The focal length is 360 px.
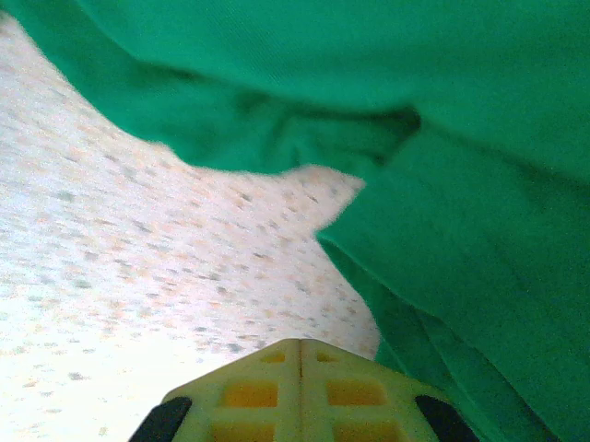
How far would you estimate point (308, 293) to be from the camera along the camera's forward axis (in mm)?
126

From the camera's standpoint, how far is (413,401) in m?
0.061

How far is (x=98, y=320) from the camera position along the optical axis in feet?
0.476

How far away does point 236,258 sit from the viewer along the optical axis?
13.4 centimetres

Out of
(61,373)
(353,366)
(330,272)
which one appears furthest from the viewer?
(61,373)

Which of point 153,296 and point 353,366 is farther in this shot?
point 153,296

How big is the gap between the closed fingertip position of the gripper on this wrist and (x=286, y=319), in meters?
0.035

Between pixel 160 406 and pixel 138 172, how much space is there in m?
0.109

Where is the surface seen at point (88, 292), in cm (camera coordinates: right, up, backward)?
(-8.5, -2.8, -14.7)

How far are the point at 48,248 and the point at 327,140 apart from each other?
0.129 meters

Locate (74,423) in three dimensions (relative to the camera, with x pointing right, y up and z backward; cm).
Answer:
(-8.9, -8.0, -14.4)

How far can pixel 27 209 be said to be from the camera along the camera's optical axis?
159 mm

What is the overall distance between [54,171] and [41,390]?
0.093 metres

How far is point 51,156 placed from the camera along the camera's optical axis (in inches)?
6.24

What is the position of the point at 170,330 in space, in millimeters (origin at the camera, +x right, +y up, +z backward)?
(-48, -40, -137)

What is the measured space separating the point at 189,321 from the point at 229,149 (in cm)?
6.6

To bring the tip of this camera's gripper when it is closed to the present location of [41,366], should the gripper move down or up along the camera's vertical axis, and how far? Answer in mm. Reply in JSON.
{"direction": "down", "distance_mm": 25}

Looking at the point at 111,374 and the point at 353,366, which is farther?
the point at 111,374

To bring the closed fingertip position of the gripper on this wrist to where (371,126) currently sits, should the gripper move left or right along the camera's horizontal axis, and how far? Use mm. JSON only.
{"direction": "right", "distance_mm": 22}

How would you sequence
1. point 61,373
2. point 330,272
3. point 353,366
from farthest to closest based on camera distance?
point 61,373 → point 330,272 → point 353,366

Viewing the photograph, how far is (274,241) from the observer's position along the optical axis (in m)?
0.131

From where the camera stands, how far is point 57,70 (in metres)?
0.148

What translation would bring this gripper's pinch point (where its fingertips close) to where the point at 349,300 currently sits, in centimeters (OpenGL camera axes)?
(1.7, 0.9, -3.0)

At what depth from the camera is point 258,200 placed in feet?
0.438

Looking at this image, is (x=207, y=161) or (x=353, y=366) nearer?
(x=353, y=366)

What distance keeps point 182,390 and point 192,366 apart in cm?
7.4
